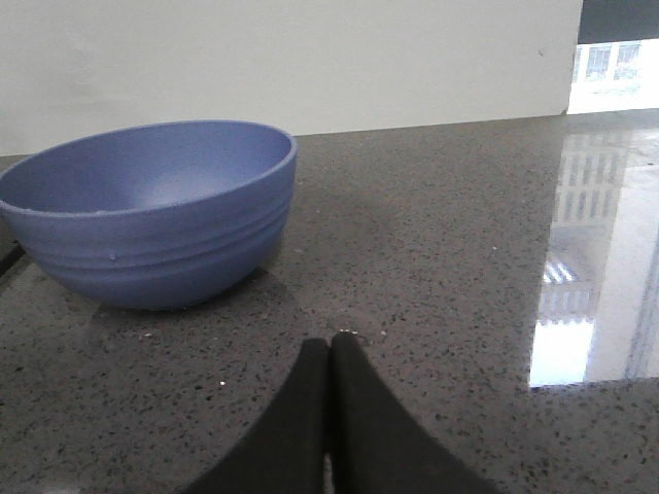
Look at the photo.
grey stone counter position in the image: column 443, row 237
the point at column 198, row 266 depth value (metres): 0.224
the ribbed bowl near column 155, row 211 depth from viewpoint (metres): 0.200
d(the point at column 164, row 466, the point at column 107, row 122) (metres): 0.456
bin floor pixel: no bin floor visible
